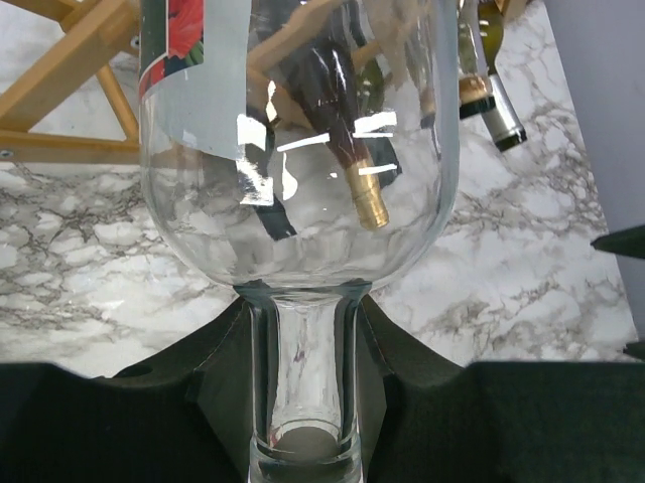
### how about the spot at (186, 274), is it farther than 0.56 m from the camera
No

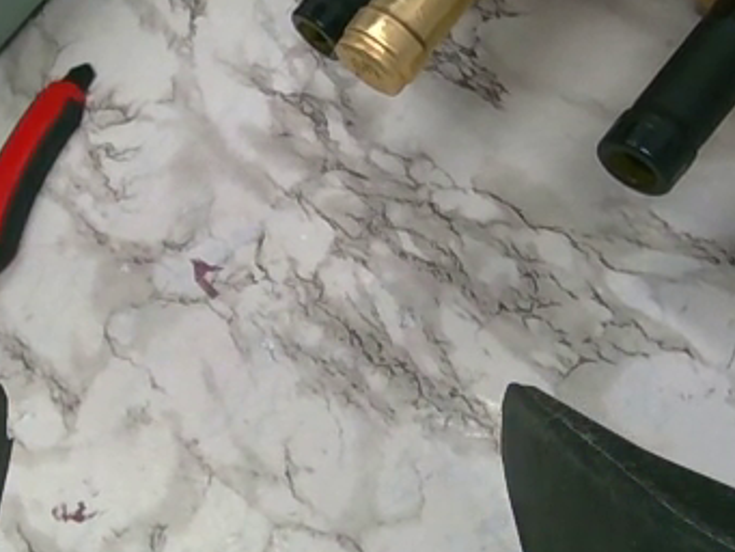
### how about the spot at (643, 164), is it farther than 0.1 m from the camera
Yes

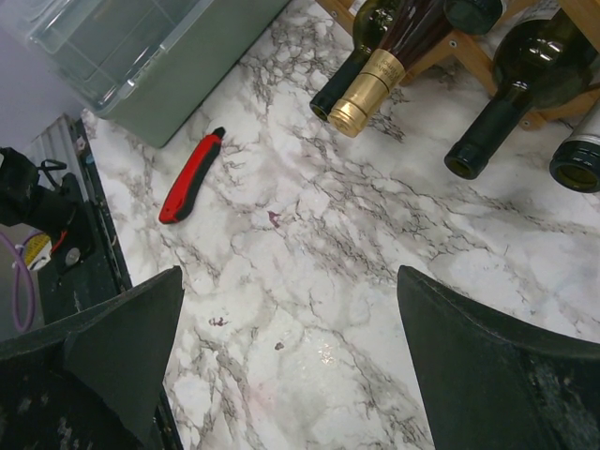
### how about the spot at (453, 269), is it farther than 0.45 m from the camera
No

